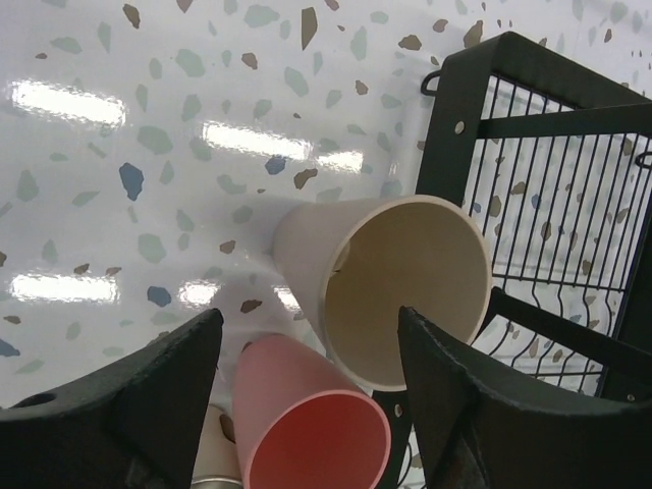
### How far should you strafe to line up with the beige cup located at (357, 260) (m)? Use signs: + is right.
0.03

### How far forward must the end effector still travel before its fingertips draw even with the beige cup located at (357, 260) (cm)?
10

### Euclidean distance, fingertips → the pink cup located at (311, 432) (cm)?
14

